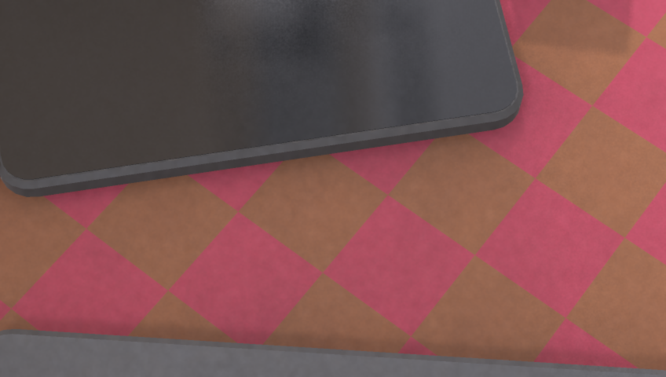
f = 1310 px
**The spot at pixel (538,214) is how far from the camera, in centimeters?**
34.8

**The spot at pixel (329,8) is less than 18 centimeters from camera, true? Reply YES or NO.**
NO.

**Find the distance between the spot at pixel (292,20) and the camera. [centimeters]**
36.4

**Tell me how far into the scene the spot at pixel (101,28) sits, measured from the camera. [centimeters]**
36.2

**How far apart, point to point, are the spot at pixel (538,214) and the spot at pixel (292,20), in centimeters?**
8.6

